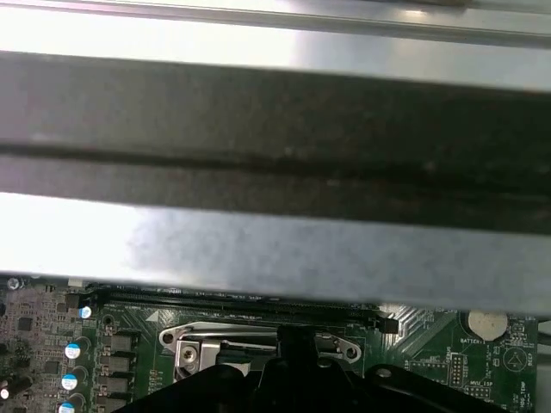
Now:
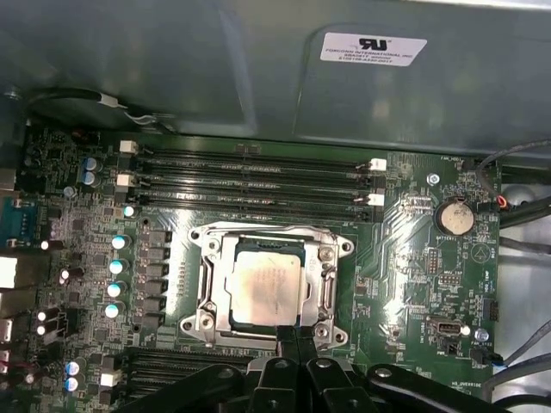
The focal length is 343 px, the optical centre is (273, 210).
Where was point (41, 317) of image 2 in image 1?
out of view
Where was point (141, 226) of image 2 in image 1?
[103, 326]
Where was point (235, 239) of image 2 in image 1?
[216, 346]
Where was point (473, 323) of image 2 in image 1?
out of view
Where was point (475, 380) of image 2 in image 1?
out of view
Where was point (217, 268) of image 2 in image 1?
hidden
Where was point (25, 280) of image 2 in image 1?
out of view
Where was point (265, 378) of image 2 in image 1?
on the gripper
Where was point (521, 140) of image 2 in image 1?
out of view
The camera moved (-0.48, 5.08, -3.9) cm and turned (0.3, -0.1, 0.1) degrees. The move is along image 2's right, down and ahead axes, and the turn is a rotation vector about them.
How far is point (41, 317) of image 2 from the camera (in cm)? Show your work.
Match in image 1: out of view, so can't triangulate
Depth ≈ 19.9 cm
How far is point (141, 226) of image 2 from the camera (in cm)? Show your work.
Match in image 1: (103, 326)
Lens distortion: small
With the camera's turn undone = (103, 326) rotated by (-0.3, 0.1, -0.1) degrees = (104, 328)
Shift in y = 328 - 226 = 102 px
Pixels from centre = 328 - 210 = 118 px
Depth = (focal length × move down - pixels from centre × move ahead) / shift = (343 × 5.08 - 118 × (-3.9)) / 102 = (1742.44 - (-460.2)) / 102 = 2202.64 / 102 = 21.6 cm
